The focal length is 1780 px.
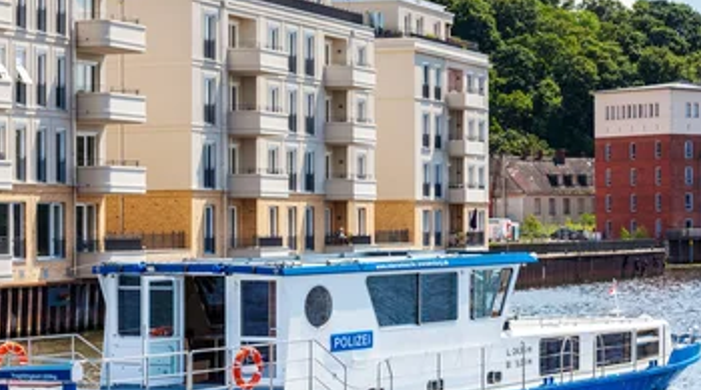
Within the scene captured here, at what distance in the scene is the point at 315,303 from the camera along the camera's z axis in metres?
32.3

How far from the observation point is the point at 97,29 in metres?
69.3

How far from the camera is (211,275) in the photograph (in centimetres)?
3188

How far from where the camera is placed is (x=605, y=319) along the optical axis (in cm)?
4121

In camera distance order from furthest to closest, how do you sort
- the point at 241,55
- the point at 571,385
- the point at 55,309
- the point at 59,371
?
the point at 241,55
the point at 55,309
the point at 571,385
the point at 59,371

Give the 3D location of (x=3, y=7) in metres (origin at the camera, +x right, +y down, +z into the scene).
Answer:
(-12.31, -6.67, 63.57)

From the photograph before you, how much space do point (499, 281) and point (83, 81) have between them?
36.7 metres

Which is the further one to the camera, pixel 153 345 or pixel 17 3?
pixel 17 3

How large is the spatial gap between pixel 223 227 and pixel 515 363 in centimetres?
4216

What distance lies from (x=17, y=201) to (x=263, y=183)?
16.2 meters

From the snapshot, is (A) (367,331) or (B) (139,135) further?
(B) (139,135)

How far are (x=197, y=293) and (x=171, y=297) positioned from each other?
0.49 m

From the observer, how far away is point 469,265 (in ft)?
117

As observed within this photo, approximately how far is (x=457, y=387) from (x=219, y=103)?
4402 cm

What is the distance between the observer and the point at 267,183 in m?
79.4

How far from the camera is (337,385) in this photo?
32552 mm

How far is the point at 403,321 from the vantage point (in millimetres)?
34381

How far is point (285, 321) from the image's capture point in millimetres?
31804

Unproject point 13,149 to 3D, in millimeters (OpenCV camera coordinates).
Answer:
(-12222, -1671, 65014)

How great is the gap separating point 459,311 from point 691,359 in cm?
948

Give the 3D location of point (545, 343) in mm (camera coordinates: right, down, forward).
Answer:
(4143, 3145, 37763)

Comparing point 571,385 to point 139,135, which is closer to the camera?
point 571,385

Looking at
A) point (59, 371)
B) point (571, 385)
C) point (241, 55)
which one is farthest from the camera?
point (241, 55)
